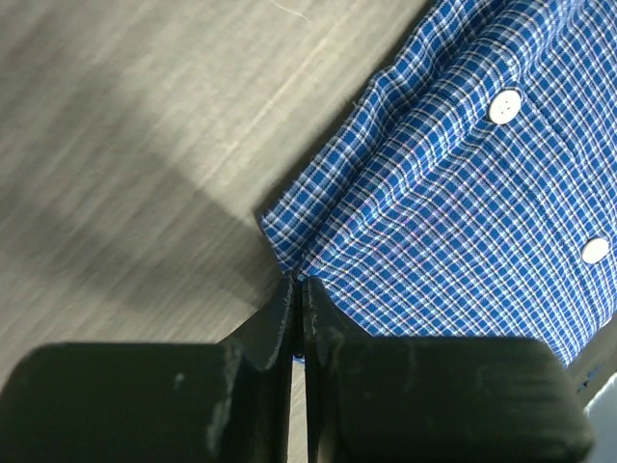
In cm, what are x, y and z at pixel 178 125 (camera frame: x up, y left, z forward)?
(3.5, 4.3, 12.4)

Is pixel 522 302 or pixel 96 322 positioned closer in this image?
pixel 96 322

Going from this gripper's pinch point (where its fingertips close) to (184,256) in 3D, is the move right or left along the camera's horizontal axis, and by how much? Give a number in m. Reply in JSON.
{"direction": "left", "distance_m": 0.043}

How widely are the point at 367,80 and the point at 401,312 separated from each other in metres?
0.099

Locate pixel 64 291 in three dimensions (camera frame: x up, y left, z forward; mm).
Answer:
(-20, 83, 127)

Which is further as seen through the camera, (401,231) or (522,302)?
(522,302)

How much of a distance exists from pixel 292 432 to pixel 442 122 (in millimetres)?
175

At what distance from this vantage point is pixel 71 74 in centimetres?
10.7

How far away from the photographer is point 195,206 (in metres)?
0.136

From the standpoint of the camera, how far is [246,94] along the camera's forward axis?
5.09 inches

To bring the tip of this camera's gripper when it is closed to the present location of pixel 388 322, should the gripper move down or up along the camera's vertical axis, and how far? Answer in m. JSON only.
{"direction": "down", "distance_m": 0.022}

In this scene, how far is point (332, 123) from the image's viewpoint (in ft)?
0.484

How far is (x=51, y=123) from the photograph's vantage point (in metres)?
0.109

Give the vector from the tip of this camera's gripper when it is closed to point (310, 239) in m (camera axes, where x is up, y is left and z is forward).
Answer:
(0.016, -0.004, 0.003)

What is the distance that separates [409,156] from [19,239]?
134mm

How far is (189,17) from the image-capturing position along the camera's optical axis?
4.49 inches

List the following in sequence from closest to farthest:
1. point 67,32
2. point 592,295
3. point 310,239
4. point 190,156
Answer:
point 67,32 < point 190,156 < point 310,239 < point 592,295

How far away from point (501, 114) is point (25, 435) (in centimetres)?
17.2

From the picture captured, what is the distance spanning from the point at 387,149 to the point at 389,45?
0.041m

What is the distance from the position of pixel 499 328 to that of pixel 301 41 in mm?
162

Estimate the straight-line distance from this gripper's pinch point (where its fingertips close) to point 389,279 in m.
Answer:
0.041

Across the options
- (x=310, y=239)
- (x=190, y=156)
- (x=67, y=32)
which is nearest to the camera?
(x=67, y=32)

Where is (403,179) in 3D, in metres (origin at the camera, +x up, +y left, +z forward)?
(0.021, -0.037, 0.147)

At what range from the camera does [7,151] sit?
107mm

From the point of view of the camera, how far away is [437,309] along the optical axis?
0.175 meters

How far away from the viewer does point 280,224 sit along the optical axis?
0.147 m

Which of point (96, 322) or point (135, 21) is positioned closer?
point (135, 21)
